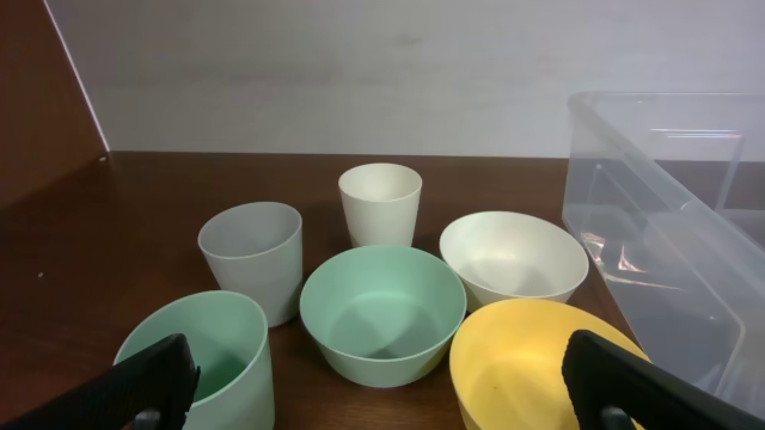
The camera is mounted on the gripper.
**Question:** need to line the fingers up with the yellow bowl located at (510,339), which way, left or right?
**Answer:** right

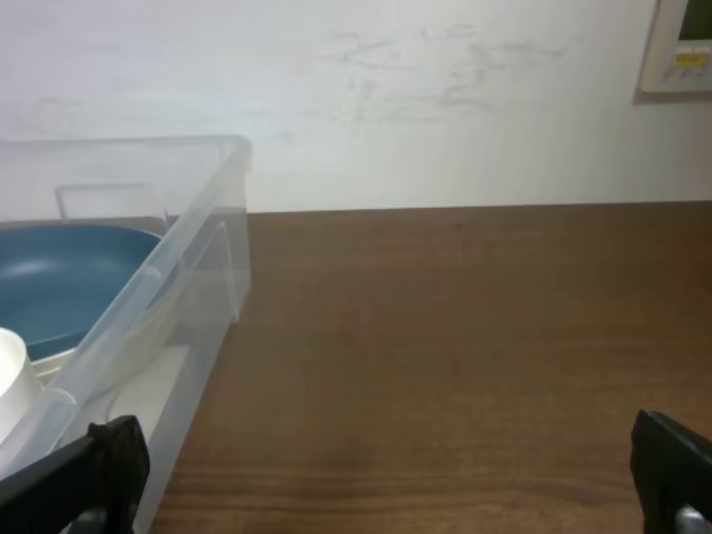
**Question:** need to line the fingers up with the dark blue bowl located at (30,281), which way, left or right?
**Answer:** left

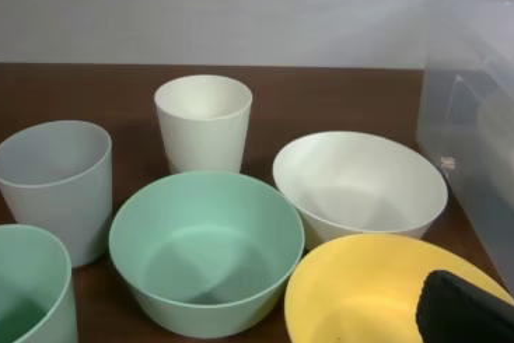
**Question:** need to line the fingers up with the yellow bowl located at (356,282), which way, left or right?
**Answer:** right

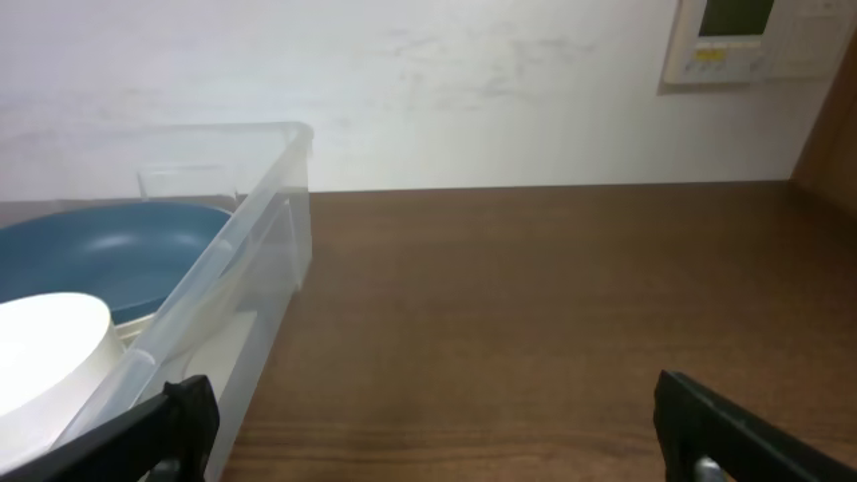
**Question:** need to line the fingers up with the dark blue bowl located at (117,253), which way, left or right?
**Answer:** left

